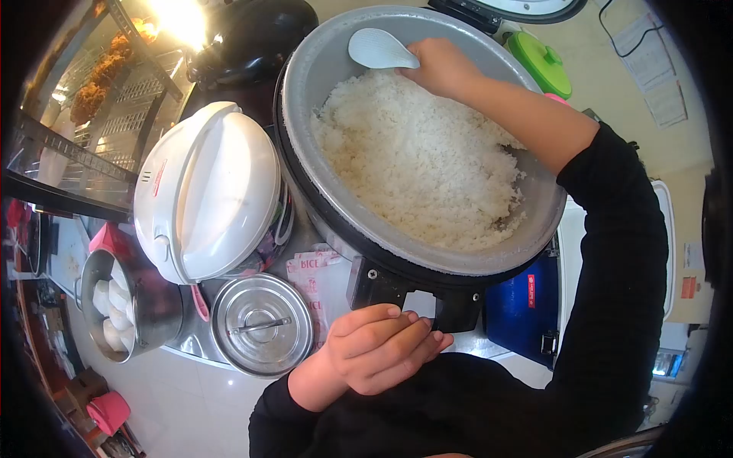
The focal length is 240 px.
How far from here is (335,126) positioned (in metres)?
0.318

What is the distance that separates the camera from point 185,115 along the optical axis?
1.114ft

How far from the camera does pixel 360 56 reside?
0.843 feet

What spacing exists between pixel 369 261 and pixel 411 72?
250 millimetres

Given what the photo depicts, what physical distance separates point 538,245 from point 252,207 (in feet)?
1.043

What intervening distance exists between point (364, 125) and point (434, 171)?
0.142 m

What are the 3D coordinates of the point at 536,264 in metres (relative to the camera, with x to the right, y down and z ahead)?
(0.309, 0.065, 0.328)

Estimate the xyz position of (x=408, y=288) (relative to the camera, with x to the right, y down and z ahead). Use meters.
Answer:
(0.039, 0.049, 0.185)

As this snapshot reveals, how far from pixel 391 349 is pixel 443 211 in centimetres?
22.0

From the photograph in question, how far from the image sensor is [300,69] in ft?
0.609

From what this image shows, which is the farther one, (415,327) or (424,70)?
(424,70)

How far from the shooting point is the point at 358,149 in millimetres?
334

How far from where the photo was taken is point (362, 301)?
0.584ft

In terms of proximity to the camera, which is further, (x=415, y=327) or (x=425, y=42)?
(x=425, y=42)

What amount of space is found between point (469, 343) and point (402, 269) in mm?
447

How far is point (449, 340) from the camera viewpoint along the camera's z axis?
17.6cm

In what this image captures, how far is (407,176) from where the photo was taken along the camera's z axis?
37.3 centimetres

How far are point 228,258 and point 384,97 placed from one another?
1.031 feet

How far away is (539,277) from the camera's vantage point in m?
0.318

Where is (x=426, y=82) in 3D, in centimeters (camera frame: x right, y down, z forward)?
(7.9, -17.7, 24.0)
